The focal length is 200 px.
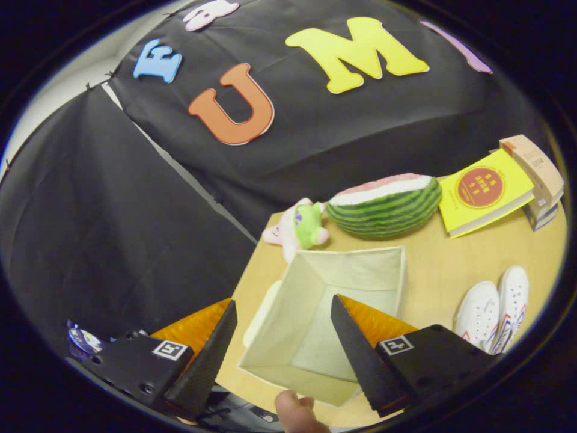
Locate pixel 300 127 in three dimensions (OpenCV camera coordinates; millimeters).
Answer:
(44, -344, 599)

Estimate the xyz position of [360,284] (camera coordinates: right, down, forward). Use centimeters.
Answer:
(14.8, 15.5, 35.9)

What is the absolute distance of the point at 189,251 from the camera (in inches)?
33.78

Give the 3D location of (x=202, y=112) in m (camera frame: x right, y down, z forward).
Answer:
(-0.338, -0.486, 0.638)

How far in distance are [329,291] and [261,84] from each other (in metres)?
0.733

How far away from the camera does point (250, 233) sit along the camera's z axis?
108.6 cm

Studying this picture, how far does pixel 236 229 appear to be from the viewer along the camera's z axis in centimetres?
103.7

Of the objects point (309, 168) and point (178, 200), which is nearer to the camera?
point (309, 168)

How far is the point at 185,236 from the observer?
854 millimetres

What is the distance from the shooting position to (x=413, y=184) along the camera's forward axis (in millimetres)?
369

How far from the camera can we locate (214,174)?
0.859 metres

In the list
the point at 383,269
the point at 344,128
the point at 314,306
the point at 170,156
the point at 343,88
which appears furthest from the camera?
the point at 170,156

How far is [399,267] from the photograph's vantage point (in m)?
0.276

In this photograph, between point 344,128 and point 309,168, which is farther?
point 309,168

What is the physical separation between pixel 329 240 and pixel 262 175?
16.14 inches

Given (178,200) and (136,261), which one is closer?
(136,261)

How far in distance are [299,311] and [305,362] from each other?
14.1 centimetres

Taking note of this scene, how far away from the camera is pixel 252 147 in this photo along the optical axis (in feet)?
2.307

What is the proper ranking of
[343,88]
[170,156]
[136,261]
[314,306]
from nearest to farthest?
1. [314,306]
2. [343,88]
3. [136,261]
4. [170,156]

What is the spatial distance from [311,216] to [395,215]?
23.4 cm

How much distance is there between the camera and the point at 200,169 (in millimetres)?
857

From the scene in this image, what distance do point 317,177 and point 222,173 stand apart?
16.59 inches

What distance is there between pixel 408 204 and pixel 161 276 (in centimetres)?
100.0
